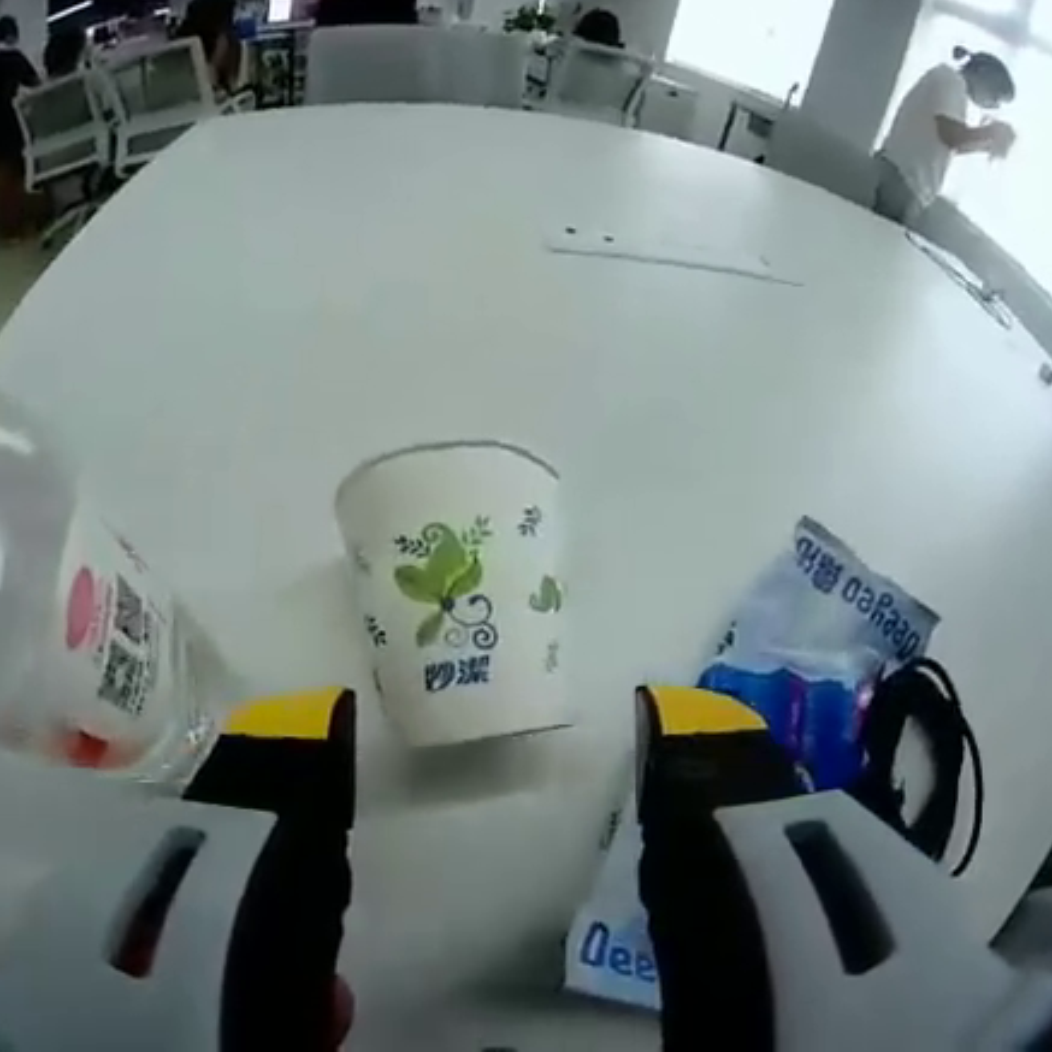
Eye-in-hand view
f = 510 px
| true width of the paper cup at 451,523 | 5.7 cm |
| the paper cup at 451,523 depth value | 13.1 cm |
